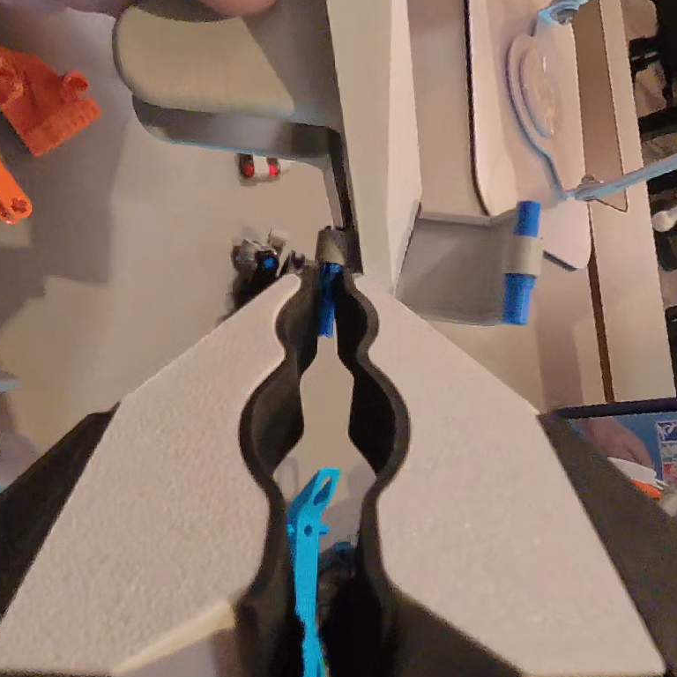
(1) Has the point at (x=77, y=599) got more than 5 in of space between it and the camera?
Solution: no
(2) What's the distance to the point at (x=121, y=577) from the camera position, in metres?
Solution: 0.071 m
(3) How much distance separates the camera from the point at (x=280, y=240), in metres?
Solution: 0.271 m
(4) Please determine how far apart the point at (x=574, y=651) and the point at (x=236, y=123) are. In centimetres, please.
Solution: 13.6 cm
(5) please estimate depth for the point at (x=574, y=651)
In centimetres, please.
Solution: 6.6 cm
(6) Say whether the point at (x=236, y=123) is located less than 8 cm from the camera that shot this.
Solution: no
